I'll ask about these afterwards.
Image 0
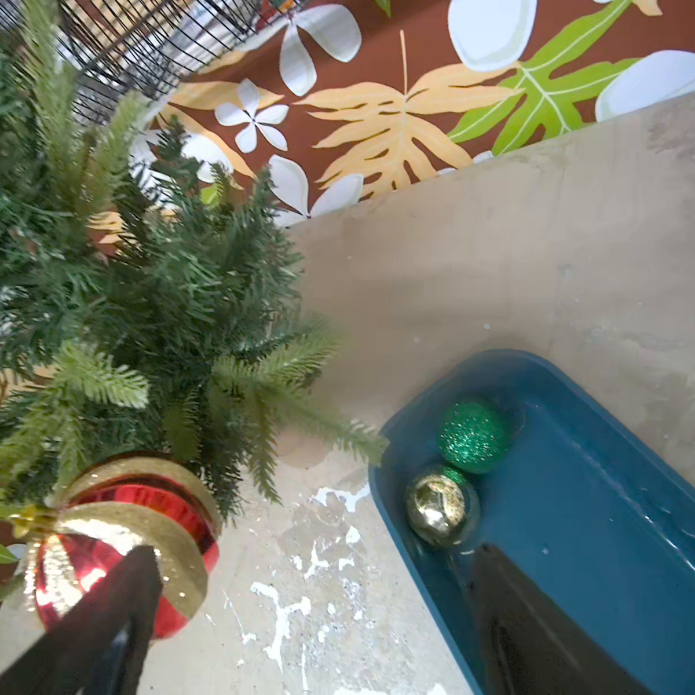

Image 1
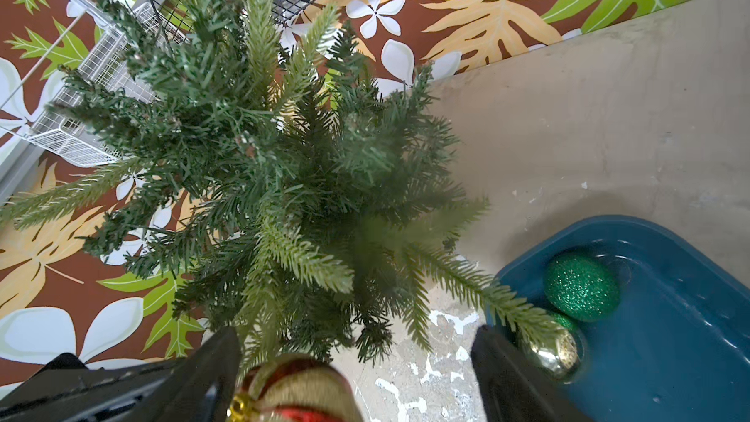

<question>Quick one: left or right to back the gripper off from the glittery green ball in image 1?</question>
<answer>left</answer>
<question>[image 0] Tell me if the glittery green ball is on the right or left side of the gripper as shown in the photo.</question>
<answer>right</answer>
